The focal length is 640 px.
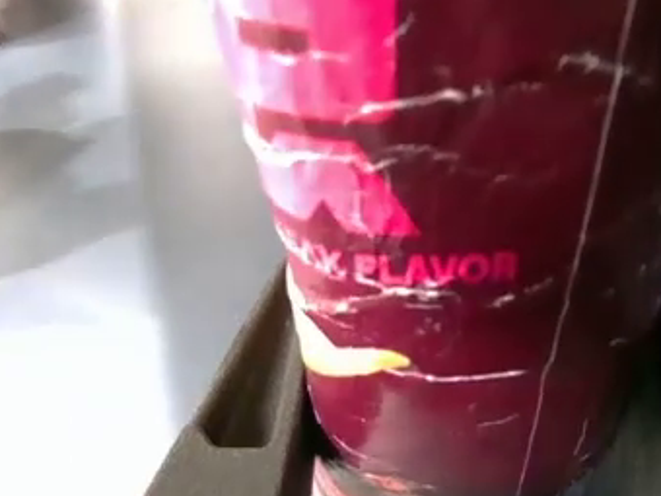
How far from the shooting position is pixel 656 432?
0.082 m

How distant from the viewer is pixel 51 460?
209 millimetres

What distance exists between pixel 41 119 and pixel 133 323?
0.475ft

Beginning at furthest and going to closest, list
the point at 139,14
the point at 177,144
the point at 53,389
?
the point at 139,14 → the point at 177,144 → the point at 53,389

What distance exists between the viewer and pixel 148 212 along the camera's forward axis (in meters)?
0.276

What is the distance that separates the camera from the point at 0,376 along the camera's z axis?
233 millimetres

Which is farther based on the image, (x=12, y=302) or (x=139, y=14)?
(x=139, y=14)

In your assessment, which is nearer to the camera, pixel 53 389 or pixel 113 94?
pixel 53 389

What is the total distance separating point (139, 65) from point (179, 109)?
5.0cm

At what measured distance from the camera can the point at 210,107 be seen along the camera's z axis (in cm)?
31.9

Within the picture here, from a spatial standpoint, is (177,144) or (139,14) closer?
(177,144)

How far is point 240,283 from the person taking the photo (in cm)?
24.4

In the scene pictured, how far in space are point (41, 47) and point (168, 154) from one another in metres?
0.133

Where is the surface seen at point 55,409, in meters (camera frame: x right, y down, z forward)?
(-0.090, 0.054, 0.220)

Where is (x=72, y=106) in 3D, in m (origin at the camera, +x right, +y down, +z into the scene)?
(-0.125, -0.070, 0.334)

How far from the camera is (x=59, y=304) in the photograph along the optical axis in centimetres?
25.0

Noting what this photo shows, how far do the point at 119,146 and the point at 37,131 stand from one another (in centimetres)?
4.6

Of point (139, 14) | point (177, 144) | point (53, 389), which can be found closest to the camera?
point (53, 389)

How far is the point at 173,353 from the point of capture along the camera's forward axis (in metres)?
0.227

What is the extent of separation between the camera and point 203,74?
0.338 meters

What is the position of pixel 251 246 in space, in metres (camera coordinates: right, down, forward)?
(-0.030, -0.001, 0.255)

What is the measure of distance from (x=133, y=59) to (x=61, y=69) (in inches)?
1.48

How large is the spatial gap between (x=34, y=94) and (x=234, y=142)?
119 mm
